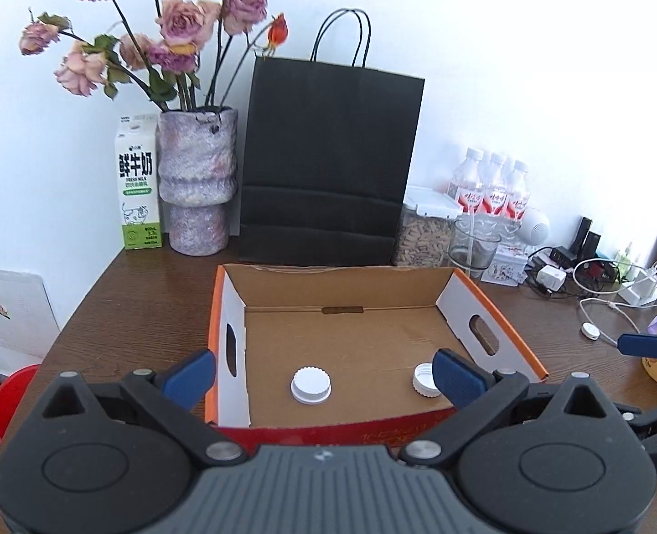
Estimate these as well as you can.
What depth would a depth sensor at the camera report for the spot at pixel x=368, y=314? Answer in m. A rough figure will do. 0.48
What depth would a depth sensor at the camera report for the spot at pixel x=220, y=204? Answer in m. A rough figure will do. 0.55
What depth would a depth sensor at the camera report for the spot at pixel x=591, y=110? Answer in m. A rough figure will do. 0.57
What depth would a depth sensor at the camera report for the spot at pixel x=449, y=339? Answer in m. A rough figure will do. 0.45
